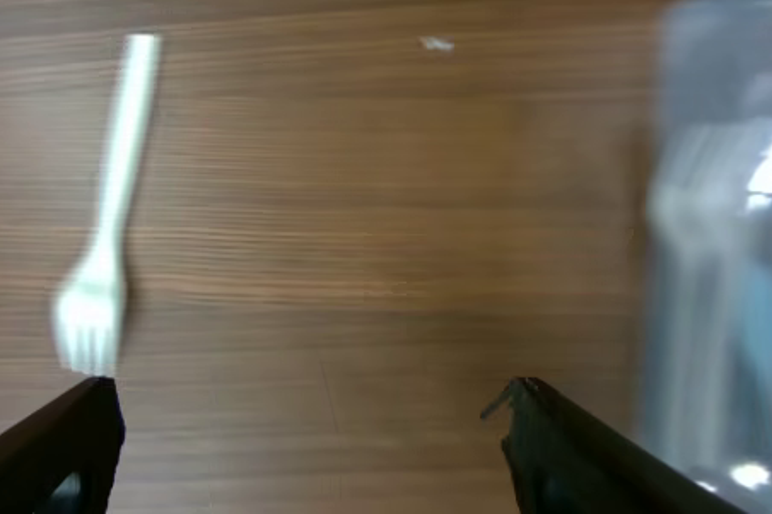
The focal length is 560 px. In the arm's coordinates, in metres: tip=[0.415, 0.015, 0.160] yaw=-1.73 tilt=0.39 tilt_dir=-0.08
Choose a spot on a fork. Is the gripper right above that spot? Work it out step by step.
Fork: at (91, 294)
Spot straight below the gripper: (329, 256)
Gap right in the picture ≈ -0.116 m
Gap up in the picture ≈ -0.020 m
Picture right, in the arm's axes = (cos(yaw), sin(yaw)) = (cos(-1.73), sin(-1.73)) = (-0.159, -0.987)
Picture up, in the arm's axes = (-sin(yaw), cos(yaw)) = (0.987, -0.159)
Move = gap right × picture right + gap up × picture up = -0.116 × (-0.159, -0.987) + (-0.020) × (0.987, -0.159) = (-0.001, 0.118) m
Goal = tip + move = (0.415, 0.015) + (-0.001, 0.118) = (0.414, 0.133) m
Length of the move = √((-0.001)² + 0.118²) = 0.118 m
Lined up (within 0.02 m)? 0.118 ≥ 0.02, so no
